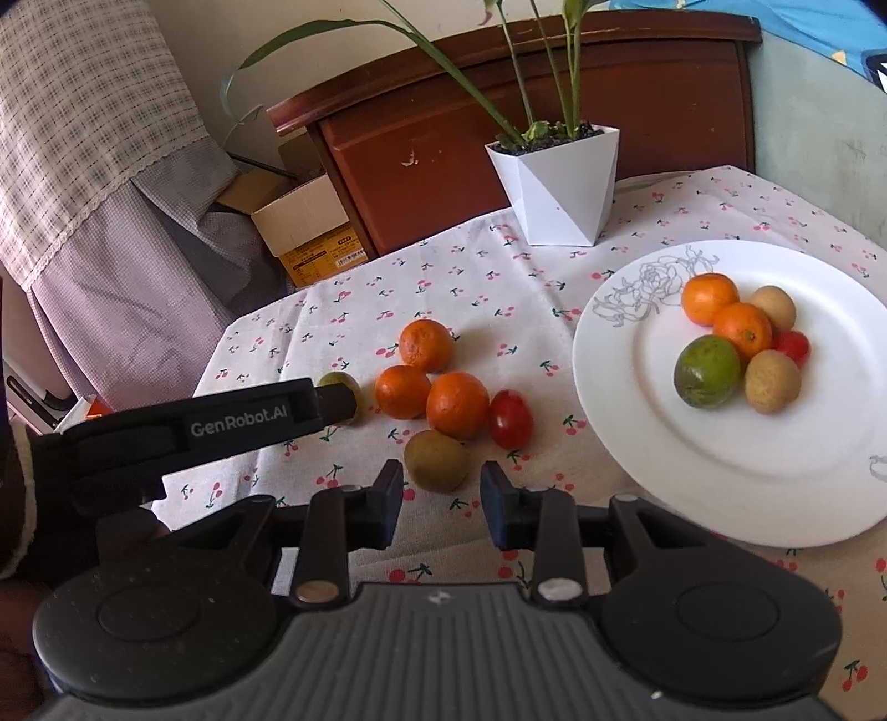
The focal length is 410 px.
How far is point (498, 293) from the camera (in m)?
0.28
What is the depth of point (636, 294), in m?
0.21
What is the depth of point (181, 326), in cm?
44.4
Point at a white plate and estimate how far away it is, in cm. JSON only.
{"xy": [725, 461], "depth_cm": 13.2}
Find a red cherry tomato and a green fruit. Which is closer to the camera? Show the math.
Red cherry tomato: at (509, 411), depth ≈ 17.8 cm
Green fruit: at (707, 369), depth ≈ 13.9 cm
Compare the depths: 13.9 < 17.8
Closer to the camera: green fruit
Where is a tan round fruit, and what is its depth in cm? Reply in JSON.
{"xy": [771, 374], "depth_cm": 12.7}
